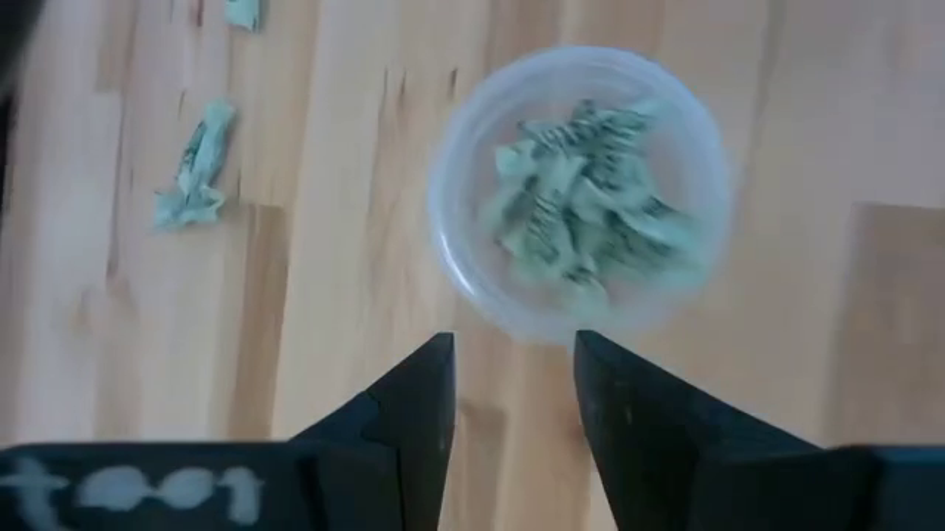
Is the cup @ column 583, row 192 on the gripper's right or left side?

Should be right.

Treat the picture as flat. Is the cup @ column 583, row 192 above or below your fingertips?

In the picture, the cup @ column 583, row 192 is above the fingertips.

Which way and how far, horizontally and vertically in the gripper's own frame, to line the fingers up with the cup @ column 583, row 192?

It's 2.8 cm right and 2.4 cm up.

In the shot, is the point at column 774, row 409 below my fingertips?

Yes.

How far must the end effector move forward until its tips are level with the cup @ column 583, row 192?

7.1 cm ahead.

